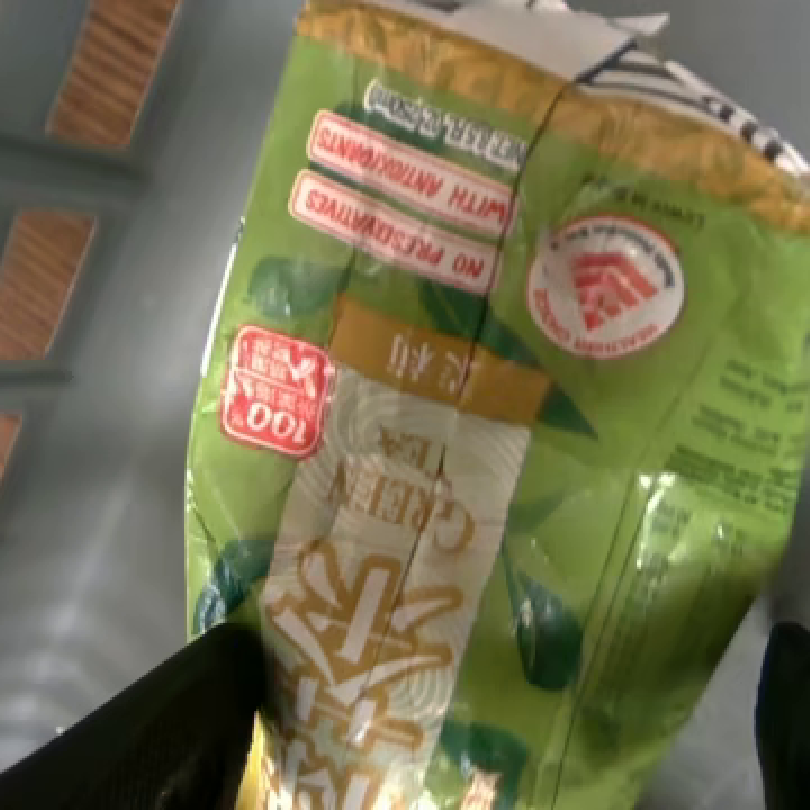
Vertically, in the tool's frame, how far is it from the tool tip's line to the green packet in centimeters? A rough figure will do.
Offset is 4 cm up.

